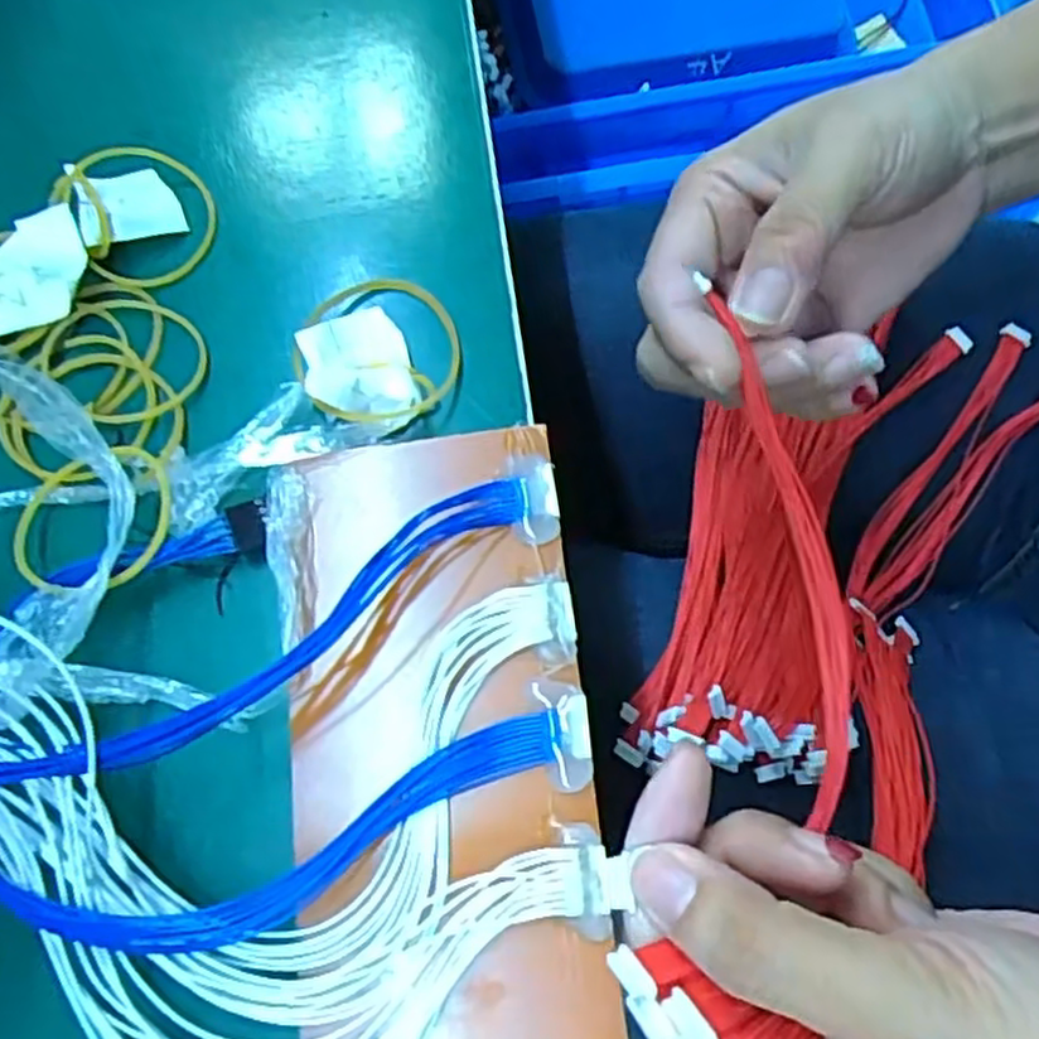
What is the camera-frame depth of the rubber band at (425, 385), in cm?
26.0
